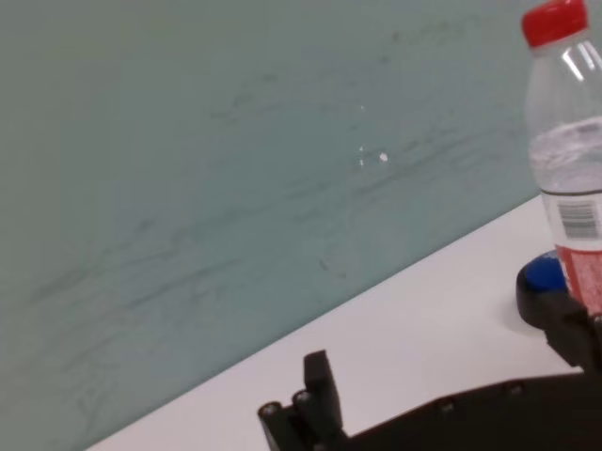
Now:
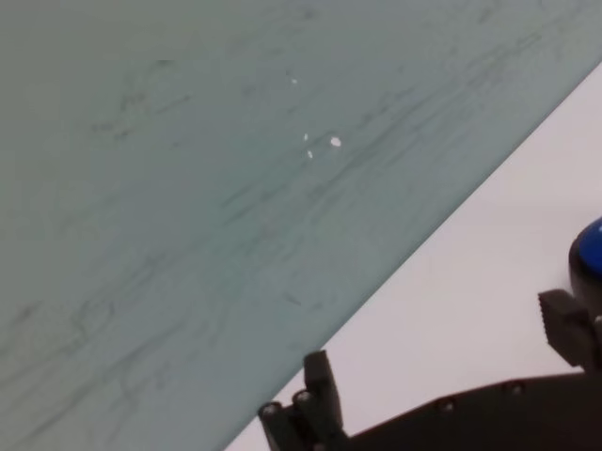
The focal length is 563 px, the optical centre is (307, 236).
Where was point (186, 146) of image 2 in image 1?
[271, 137]
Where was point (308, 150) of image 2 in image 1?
[361, 159]
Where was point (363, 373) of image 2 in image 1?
[357, 327]
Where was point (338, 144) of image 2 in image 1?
[385, 159]
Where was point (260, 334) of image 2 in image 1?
[292, 284]
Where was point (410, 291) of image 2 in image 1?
[413, 282]
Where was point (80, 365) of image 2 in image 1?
[168, 268]
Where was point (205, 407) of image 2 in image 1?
[242, 323]
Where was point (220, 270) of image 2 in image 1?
[275, 230]
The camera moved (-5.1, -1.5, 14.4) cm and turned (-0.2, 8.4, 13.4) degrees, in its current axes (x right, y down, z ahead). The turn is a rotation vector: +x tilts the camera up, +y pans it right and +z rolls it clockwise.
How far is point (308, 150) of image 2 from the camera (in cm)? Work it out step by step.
Match in image 1: (361, 159)
Lens distortion: small
Corrected for the turn = (361, 159) rotated by (0.2, -8.4, -13.4) degrees = (259, 156)
Disparity in x = 259 − 308 = -49 px
Pixels from centre = 259 − 307 = -48 px
Depth = (focal length × move right − pixels from centre × move ahead) ÷ disparity = (563 × (-5.1) − (-48) × 14.4) ÷ (-49) = (-2871.3 − (-691.2)) ÷ (-49) = -2180.1 ÷ (-49) = 44.5 cm
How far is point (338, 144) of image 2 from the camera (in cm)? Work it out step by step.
Match in image 1: (385, 159)
Lens distortion: small
Corrected for the turn = (385, 159) rotated by (0.2, -8.4, -13.4) degrees = (283, 151)
Disparity in x = 283 − 338 = -55 px
Pixels from centre = 283 − 307 = -24 px
Depth = (focal length × move right − pixels from centre × move ahead) ÷ disparity = (563 × (-5.1) − (-24) × 14.4) ÷ (-55) = (-2871.3 − (-345.6)) ÷ (-55) = -2525.7 ÷ (-55) = 45.9 cm
